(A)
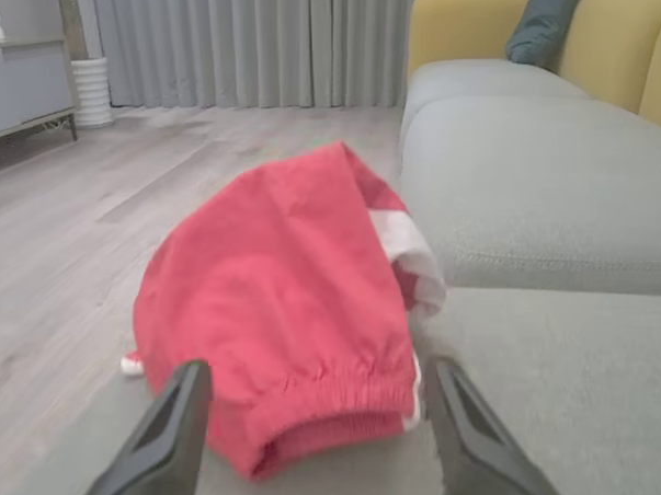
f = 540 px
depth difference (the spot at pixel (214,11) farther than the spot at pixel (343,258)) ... 3.457 meters
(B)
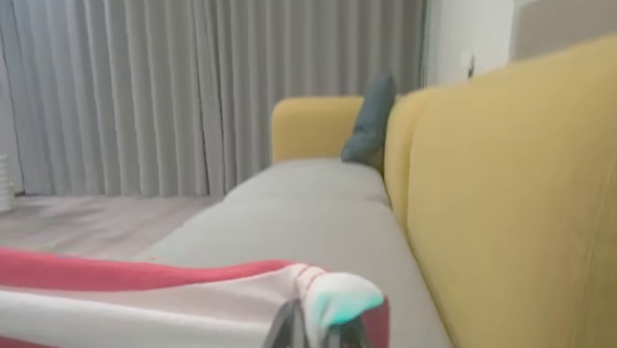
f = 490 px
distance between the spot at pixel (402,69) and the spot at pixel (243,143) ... 1.246 meters
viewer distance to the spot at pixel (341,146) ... 2.709 meters
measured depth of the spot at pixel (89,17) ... 3.779 meters
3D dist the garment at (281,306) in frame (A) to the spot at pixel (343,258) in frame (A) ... 0.040 meters
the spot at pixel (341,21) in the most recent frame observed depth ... 3.655 meters
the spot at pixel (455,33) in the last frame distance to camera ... 2.499 meters
